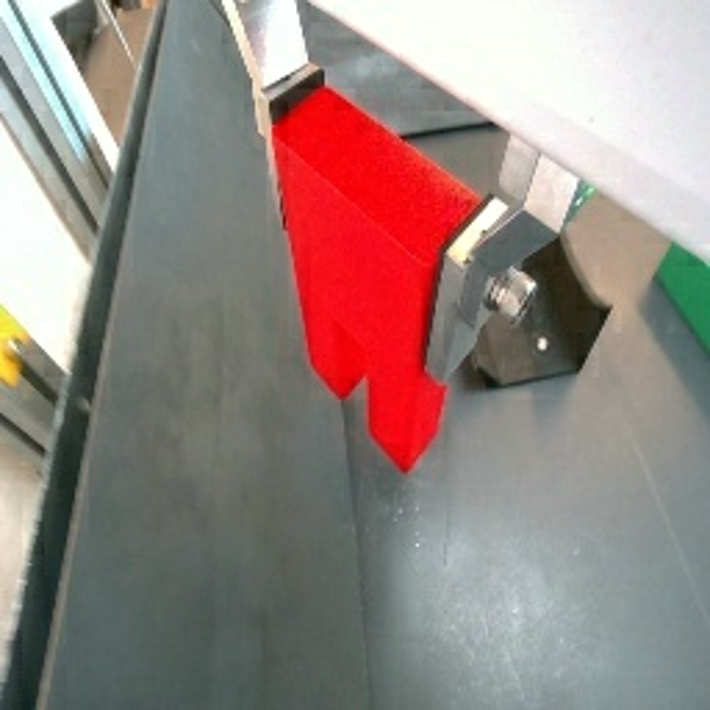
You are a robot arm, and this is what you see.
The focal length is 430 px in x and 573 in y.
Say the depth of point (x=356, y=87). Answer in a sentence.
From the lens, point (x=356, y=87) is about 55.5 cm away.
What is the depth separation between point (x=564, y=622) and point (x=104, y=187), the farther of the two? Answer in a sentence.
Point (x=104, y=187) is farther from the camera than point (x=564, y=622) by 7.0 cm.
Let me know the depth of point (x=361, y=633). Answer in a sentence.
Along the camera's viewing axis, point (x=361, y=633) is 31.6 cm out.
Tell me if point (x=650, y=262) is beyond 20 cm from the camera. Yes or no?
yes
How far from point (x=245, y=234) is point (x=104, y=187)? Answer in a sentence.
The distance separating point (x=104, y=187) and point (x=245, y=234) is roughly 12.9 cm.
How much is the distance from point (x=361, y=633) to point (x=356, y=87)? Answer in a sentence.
The segment joining point (x=361, y=633) and point (x=356, y=87) has a length of 47.7 cm.
